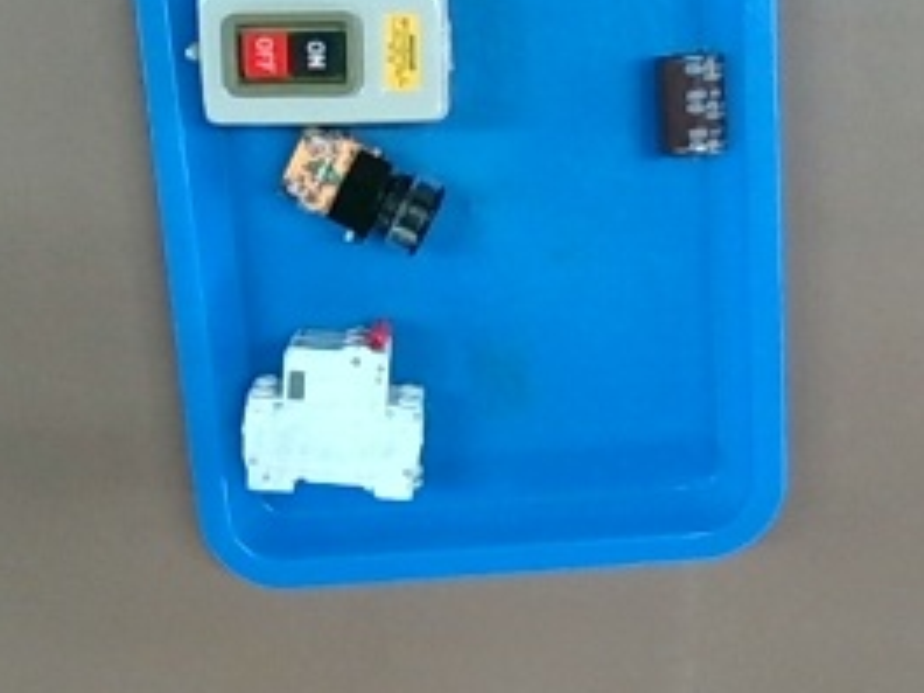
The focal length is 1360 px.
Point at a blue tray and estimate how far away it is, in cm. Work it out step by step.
Pixel: (582, 316)
Endpoints: (162, 210), (780, 165)
Size in pixels = √((780 - 162)² + (210 - 165)²) = 620 px
True size ≈ 26.4 cm
Distance from the camera = focal length · true size / size in pixels = 1360 · 26.4 / 620 = 57.9 cm
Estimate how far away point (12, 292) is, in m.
0.618
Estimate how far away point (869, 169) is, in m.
0.604
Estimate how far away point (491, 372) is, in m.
0.628
